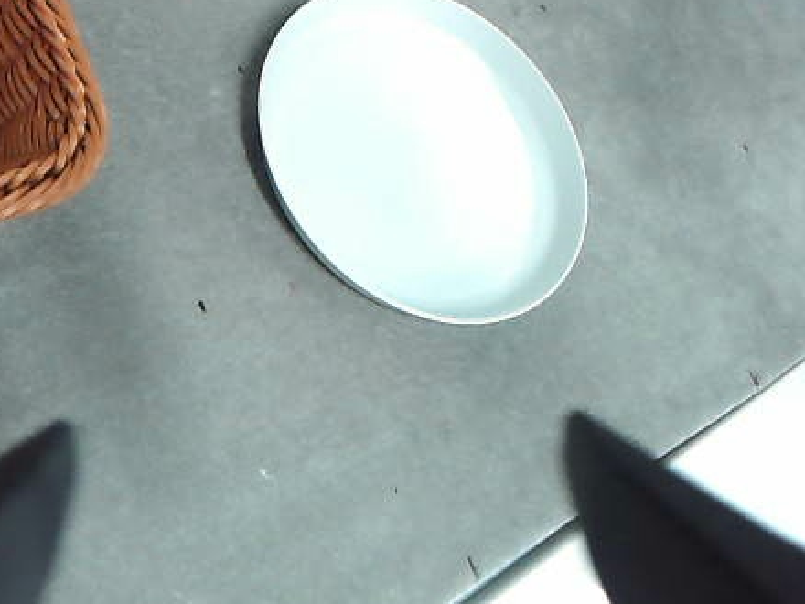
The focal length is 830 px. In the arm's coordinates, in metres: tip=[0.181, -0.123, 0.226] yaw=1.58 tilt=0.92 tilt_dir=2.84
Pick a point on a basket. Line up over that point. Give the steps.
Basket: pixel (10, 138)
Going straight down, the gripper lands at: (106, 589)
Error right in the image ≈ -0.060 m
Error up in the image ≈ 0.149 m
Image right, in the arm's axes = (cos(yaw), sin(yaw)) = (cos(1.58), sin(1.58)) = (-0.009, 1.000)
Image up, in the arm's axes = (-sin(yaw), cos(yaw)) = (-1.000, -0.009)
Move = error right × image right + error up × image up = -0.060 × (-0.009, 1.000) + 0.149 × (-1.000, -0.009) = (-0.148, -0.061) m
Target = tip + move = (0.181, -0.123) + (-0.148, -0.061) = (0.033, -0.184) m
Length of the move = √((-0.148)² + (-0.061)²) = 0.160 m
Lined up to begin with (within 0.02 m)? 0.160 ≥ 0.02, so no
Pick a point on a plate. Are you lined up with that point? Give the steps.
Plate: pixel (421, 145)
Going straight down, the gripper lands at: (106, 589)
Error right in the image ≈ 0.132 m
Error up in the image ≈ 0.213 m
Image right, in the arm's axes = (cos(yaw), sin(yaw)) = (cos(1.58), sin(1.58)) = (-0.009, 1.000)
Image up, in the arm's axes = (-sin(yaw), cos(yaw)) = (-1.000, -0.009)
Move = error right × image right + error up × image up = 0.132 × (-0.009, 1.000) + 0.213 × (-1.000, -0.009) = (-0.214, 0.130) m
Target = tip + move = (0.181, -0.123) + (-0.214, 0.130) = (-0.033, 0.007) m
Length of the move = √((-0.214)² + 0.130²) = 0.250 m
Lined up (within 0.02 m)? 0.250 ≥ 0.02, so no
